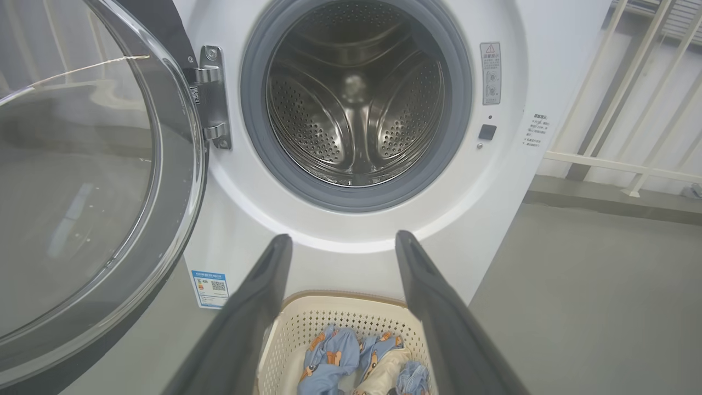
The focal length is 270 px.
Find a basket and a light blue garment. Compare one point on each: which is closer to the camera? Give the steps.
Basket: at (374, 317), depth ≈ 55.0 cm
Light blue garment: at (332, 355), depth ≈ 48.6 cm
Depths: 48.6 < 55.0
Closer: light blue garment
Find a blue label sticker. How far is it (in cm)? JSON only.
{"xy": [210, 281], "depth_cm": 55.3}
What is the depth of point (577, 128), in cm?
135.4
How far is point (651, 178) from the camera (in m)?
1.410
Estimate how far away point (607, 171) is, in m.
1.507
